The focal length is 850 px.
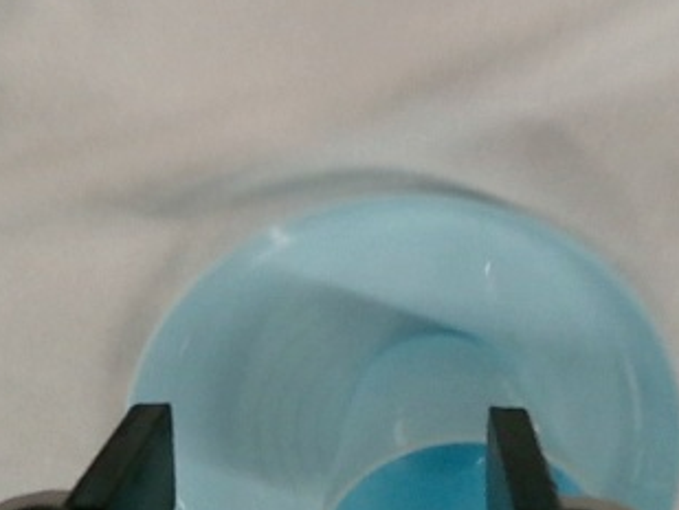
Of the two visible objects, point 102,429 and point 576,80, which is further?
point 102,429

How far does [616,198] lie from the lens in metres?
0.27

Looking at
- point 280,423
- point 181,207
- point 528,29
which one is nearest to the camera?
point 528,29

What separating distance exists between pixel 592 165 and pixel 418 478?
0.357ft

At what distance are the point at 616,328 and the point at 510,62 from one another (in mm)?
93

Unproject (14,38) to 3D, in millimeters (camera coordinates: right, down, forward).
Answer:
(-98, -66, 256)

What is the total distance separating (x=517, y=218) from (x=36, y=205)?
0.499 ft

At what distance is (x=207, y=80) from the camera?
10.15 inches

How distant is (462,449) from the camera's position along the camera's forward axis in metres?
0.26

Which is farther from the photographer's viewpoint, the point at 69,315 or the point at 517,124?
the point at 69,315

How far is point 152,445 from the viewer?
15.1 centimetres

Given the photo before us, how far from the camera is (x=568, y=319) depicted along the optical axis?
276 millimetres

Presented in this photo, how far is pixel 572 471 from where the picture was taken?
0.29 metres

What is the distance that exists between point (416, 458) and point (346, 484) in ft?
0.20

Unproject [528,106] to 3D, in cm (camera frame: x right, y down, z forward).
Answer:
(5.8, -4.5, 25.6)

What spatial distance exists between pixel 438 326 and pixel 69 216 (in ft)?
0.40

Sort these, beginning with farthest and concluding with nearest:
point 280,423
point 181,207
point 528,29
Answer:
point 280,423 > point 181,207 > point 528,29

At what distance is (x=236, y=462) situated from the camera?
0.30 m

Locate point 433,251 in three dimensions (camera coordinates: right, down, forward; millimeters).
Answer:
(30, -1, 270)

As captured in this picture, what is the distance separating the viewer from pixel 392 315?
0.28 m

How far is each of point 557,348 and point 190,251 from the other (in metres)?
0.12

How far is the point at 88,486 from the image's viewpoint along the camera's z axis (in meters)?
0.13
